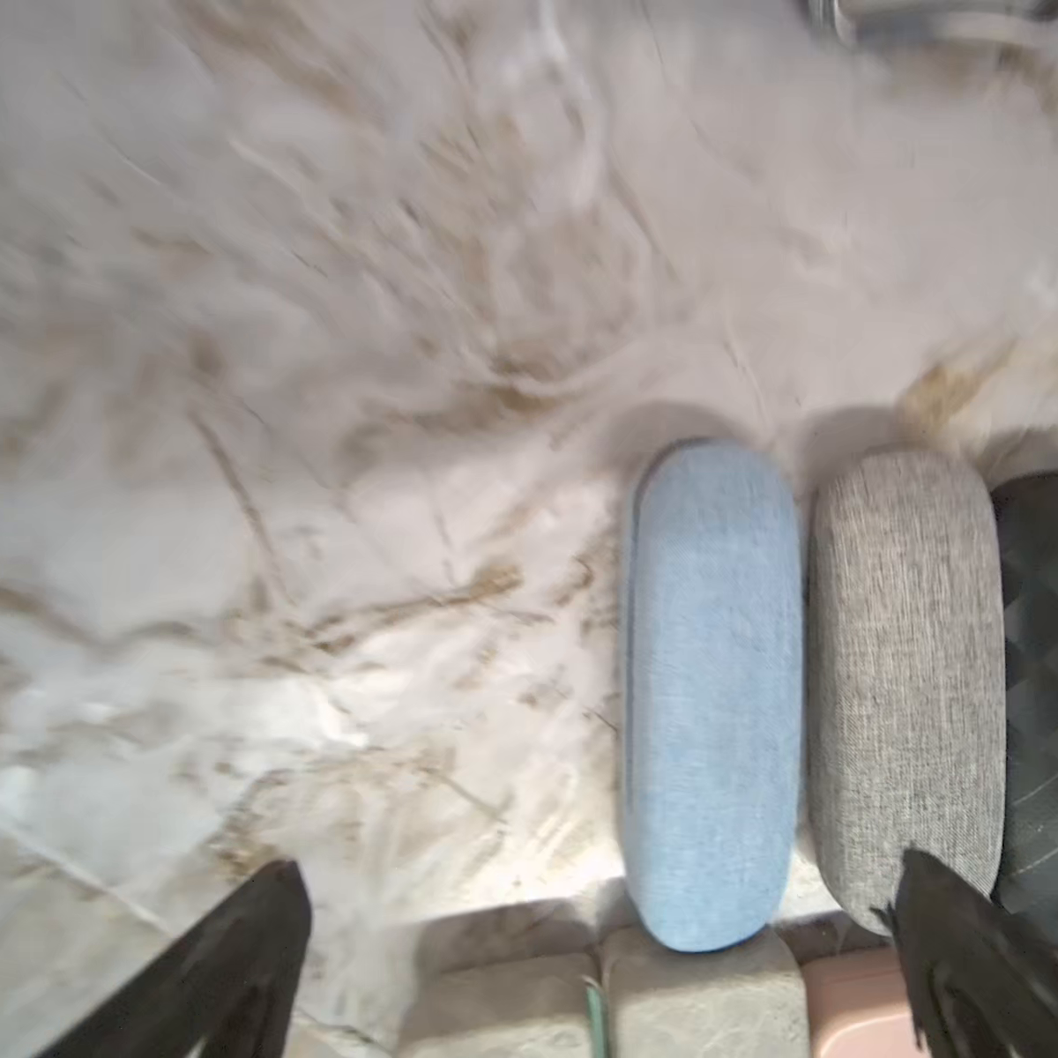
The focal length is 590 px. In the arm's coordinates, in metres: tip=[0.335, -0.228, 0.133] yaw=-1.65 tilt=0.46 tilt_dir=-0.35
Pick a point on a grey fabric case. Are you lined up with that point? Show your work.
Grey fabric case: pixel (906, 604)
Where the gripper would land: (556, 684)
Offset right in the picture: about 0.111 m
Offset up in the picture: about 0.030 m
Picture right, in the arm's axes = (cos(yaw), sin(yaw)) = (cos(-1.65), sin(-1.65)) = (-0.079, -0.997)
Picture up, in the arm's axes = (-sin(yaw), cos(yaw)) = (0.997, -0.079)
Move = offset right * picture right + offset up * picture up = 0.111 * (-0.079, -0.997) + 0.030 * (0.997, -0.079) = (0.021, -0.113) m
Goal = tip + move = (0.335, -0.228) + (0.021, -0.113) = (0.356, -0.341) m
Distance to move = sqrt(0.021^2 + (-0.113)^2) = 0.115 m
Lined up (within 0.02 m)? 0.115 >= 0.02, so no
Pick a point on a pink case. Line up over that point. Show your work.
Pink case: pixel (853, 986)
Where the gripper would land: (556, 684)
Offset right in the picture: about 0.106 m
Offset up in the picture: about -0.103 m
Picture right, in the arm's axes = (cos(yaw), sin(yaw)) = (cos(-1.65), sin(-1.65)) = (-0.079, -0.997)
Picture up, in the arm's axes = (-sin(yaw), cos(yaw)) = (0.997, -0.079)
Move = offset right * picture right + offset up * picture up = 0.106 * (-0.079, -0.997) + (-0.103) * (0.997, -0.079) = (-0.111, -0.098) m
Goal = tip + move = (0.335, -0.228) + (-0.111, -0.098) = (0.224, -0.326) m
Distance to move = sqrt((-0.111)^2 + (-0.098)^2) = 0.148 m
Lined up before moving (within 0.02 m)? 0.148 >= 0.02, so no
